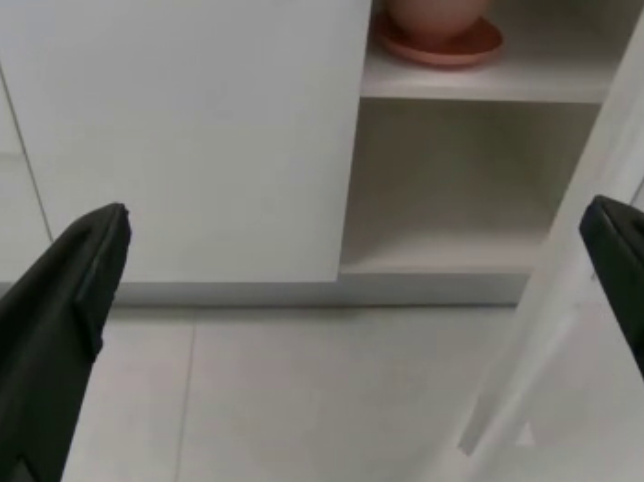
From the camera, how far is the plate at (439, 52) in centimeters? Approx. 74.4 cm.
What distance is the shelf at (540, 81) from the camera at in centimeters? Approx. 73.6 cm.
Tell me the distance from the viewpoint to pixel (419, 372). In centimeters, please. Approx. 88.4 cm.
Now determine: pixel (160, 319) or pixel (131, 138), which is farther from the camera? Pixel (160, 319).
How far does pixel (378, 259) lie from the point of view of this shot in centimeters? Approx. 89.7 cm.
need distance the shelf at (540, 81) to the plate at (439, 52)
In centimeters, please. Approx. 12.7 cm.
Tell me the distance between pixel (217, 39) and pixel (160, 319). In centimeters, please. Approx. 45.7 cm.
